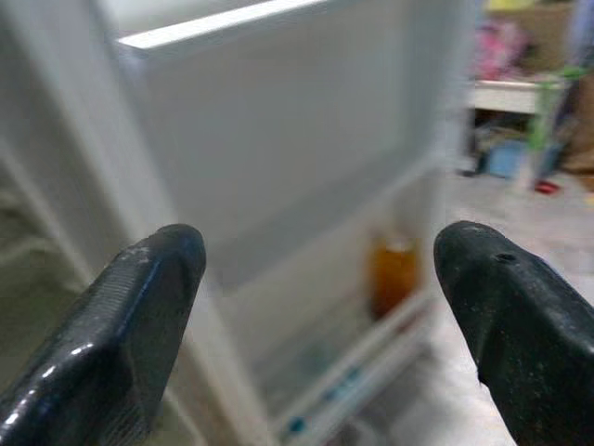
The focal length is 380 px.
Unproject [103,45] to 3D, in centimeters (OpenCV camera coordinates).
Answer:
(-12.9, -11.8, 24.9)

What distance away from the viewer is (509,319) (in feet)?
0.23

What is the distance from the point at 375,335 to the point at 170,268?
23.17 inches

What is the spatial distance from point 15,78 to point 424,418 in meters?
0.92

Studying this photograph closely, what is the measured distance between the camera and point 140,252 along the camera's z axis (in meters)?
0.08

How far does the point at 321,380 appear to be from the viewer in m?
0.57

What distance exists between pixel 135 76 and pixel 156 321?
0.763 feet

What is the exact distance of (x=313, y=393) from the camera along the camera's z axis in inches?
21.66

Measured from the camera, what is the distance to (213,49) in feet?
0.86

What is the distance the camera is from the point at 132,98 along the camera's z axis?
0.881 feet

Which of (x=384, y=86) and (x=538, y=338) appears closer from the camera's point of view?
(x=538, y=338)

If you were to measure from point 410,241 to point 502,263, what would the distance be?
58.6 cm

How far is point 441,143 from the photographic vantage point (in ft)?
1.70

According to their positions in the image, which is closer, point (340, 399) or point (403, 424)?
point (340, 399)

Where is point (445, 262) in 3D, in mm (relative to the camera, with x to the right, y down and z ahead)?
(38, 10, 98)

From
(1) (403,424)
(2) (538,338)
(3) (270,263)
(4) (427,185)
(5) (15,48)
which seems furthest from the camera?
(1) (403,424)

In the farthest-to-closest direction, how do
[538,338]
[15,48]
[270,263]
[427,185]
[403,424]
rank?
[403,424] → [427,185] → [270,263] → [15,48] → [538,338]

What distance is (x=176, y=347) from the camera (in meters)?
0.09

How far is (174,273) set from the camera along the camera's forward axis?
7.9cm

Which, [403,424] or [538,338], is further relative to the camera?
[403,424]

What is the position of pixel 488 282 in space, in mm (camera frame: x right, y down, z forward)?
(39, 12, 77)

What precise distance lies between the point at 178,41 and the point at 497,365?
0.26m
